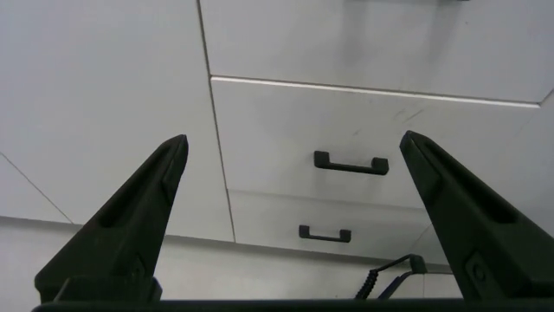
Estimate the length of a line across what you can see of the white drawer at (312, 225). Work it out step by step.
Real size ≈ 36.0 cm
Endpoints: (233, 217), (419, 236)
Apparent size = √((419 − 233)² + (236 − 217)²) = 187 px
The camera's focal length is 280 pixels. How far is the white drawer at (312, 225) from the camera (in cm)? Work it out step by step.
Distance = focal length × real size / apparent size = 280 × 36.0 / 187 = 53.9 cm
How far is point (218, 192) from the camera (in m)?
0.497
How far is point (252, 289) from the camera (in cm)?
68.7
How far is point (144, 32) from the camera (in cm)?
29.2
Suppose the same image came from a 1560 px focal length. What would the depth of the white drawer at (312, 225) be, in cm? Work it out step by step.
Distance = focal length × real size / apparent size = 1560 × 36.0 / 187 = 300.3 cm
